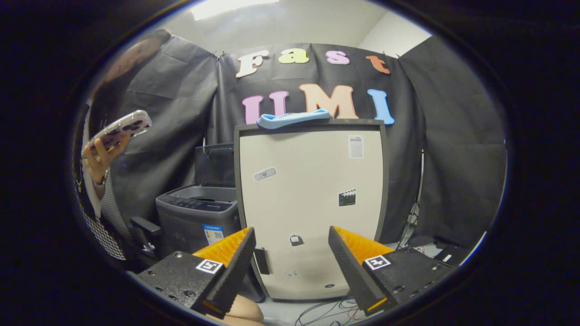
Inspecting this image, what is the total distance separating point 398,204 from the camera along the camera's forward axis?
78.1 cm

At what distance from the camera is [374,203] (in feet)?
0.993

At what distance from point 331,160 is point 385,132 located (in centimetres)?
15.8

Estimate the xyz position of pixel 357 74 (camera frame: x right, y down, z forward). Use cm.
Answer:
(44.0, -74.0, 73.3)

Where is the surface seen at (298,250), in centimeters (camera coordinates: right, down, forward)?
(1.4, 23.5, 32.2)

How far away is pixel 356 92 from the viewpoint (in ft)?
2.467

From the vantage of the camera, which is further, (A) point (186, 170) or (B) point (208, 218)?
(A) point (186, 170)

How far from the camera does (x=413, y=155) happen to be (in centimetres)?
74.5

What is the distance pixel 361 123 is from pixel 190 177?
880 mm

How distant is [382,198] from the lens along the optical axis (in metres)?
0.300

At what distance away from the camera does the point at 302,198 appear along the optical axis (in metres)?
0.318

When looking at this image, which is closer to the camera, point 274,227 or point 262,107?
point 274,227

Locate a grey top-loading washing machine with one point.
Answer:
[197,217]

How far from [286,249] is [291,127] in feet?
1.114

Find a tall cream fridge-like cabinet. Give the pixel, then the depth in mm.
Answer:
(312, 203), 316 mm

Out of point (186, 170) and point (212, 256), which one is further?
point (186, 170)

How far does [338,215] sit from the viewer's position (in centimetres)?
31.1

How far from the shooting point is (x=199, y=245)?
372 millimetres

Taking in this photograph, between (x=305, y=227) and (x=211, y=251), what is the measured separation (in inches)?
10.28
